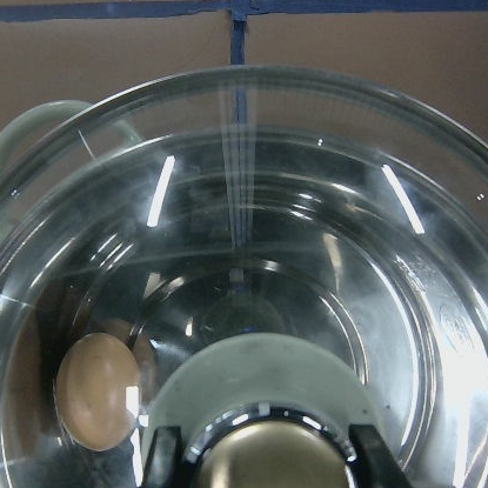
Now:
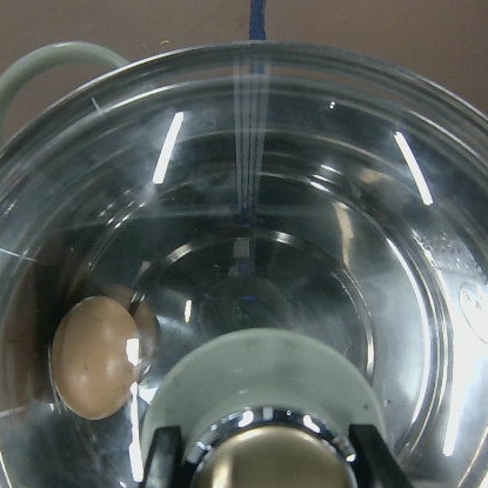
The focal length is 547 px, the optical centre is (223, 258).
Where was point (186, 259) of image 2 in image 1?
[181, 290]
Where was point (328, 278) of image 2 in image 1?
[318, 302]
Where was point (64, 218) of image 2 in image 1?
[60, 262]
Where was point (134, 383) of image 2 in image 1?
[136, 415]
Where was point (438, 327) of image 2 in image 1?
[423, 343]
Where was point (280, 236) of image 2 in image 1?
[271, 265]
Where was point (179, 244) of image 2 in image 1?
[173, 277]
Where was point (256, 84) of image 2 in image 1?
[233, 131]
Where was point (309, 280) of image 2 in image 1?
[298, 305]
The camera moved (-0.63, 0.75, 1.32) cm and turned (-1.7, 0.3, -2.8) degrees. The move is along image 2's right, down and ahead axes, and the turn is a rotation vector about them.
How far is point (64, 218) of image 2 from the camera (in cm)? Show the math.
Same point in image 1: (60, 262)
Lens distortion: small
With the camera's turn undone = (60, 262) rotated by (1.7, -0.3, 2.8) degrees = (57, 238)
Parallax in y = 238 - 218 = 20 px
Pixels from centre = 238 - 258 = -20 px
Depth = (focal length × move down - pixels from centre × move ahead) / parallax = (547 × 0.75 - (-20) × 1.32) / 20 = (410.25 - (-26.4)) / 20 = 436.65 / 20 = 21.8 cm
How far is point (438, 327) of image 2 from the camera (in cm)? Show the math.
Same point in image 1: (423, 343)
Lens distortion: small
With the camera's turn undone = (423, 343) rotated by (1.7, -0.3, 2.8) degrees = (415, 336)
Parallax in x = 415 - 438 = -23 px
Pixels from centre = 415 - 223 = 192 px
Depth = (focal length × move right - pixels from centre × move ahead) / parallax = (547 × (-0.63) - 192 × 1.32) / (-23) = (-344.61 - 253.44) / (-23) = -598.05 / (-23) = 26.0 cm
